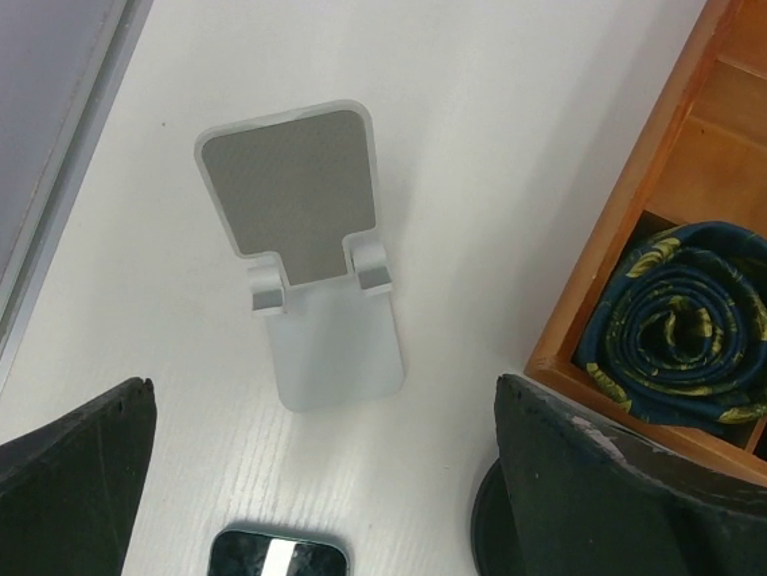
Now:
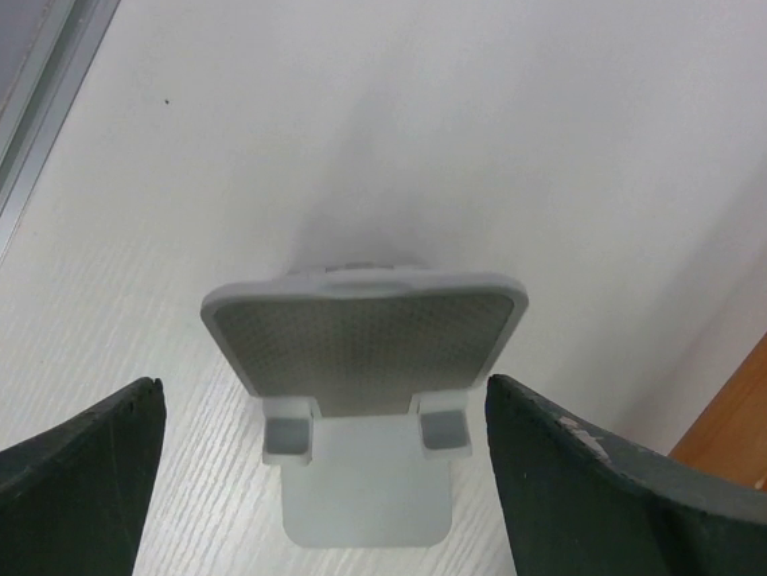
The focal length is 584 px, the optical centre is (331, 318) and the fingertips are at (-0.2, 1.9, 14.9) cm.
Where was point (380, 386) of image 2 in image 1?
[317, 229]
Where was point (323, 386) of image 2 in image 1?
[280, 238]
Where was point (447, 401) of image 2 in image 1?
[368, 249]
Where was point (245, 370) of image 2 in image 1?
[228, 222]
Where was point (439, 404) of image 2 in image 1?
[364, 253]
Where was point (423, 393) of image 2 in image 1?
[348, 236]
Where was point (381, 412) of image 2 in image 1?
[331, 272]
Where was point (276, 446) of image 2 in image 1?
[260, 305]
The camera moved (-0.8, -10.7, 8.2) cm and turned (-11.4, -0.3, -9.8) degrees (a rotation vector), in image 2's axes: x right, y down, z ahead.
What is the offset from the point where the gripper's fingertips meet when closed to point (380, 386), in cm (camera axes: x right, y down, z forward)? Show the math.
Same point in image 1: (317, 229)
Lens distortion: small
With the camera's turn undone = (317, 229) rotated by (11.4, 0.3, 9.8) degrees = (346, 104)
Disparity in y = 104 − 386 = -282 px
Pixels from centre = 104 − 318 = -214 px
Depth = (focal length × move down − pixels from centre × move ahead) ÷ disparity = (584 × (-10.7) − (-214) × 8.2) ÷ (-282) = (-6248.8 − (-1754.8)) ÷ (-282) = -4494 ÷ (-282) = 15.9 cm
Right of the camera = (x − centre x) × depth ÷ focal length = (380 − 331) × 15.9 ÷ 584 = 1.3 cm
Down from the camera = (y − centre y) × depth ÷ focal length = (386 − 318) × 15.9 ÷ 584 = 1.9 cm
From the fingertips = (right, down, depth) − fingertips = (1.3, 1.9, 15.9) − (-0.2, 1.9, 14.9) = (1.5, 0.0, 1.0) cm
Would the fingertips close on that exact spot? maybe
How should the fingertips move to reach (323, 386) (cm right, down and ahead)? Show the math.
Same point in image 1: (280, 238)
Lens distortion: small
With the camera's turn undone = (280, 238) rotated by (11.4, 0.3, 9.8) degrees = (306, 107)
Disparity in y = 107 − 386 = -279 px
Pixels from centre = 107 − 318 = -211 px
Depth = (focal length × move down − pixels from centre × move ahead) ÷ disparity = (584 × (-10.7) − (-211) × 8.2) ÷ (-279) = (-6248.8 − (-1730.2)) ÷ (-279) = -4518.6 ÷ (-279) = 16.2 cm
Right of the camera = (x − centre x) × depth ÷ focal length = (323 − 331) × 16.2 ÷ 584 = -0.2 cm
Down from the camera = (y − centre y) × depth ÷ focal length = (386 − 318) × 16.2 ÷ 584 = 1.9 cm
From the fingertips = (right, down, depth) − fingertips = (-0.2, 1.9, 16.2) − (-0.2, 1.9, 14.9) = (0.0, 0.0, 1.3) cm
Would the fingertips close on that exact spot? maybe
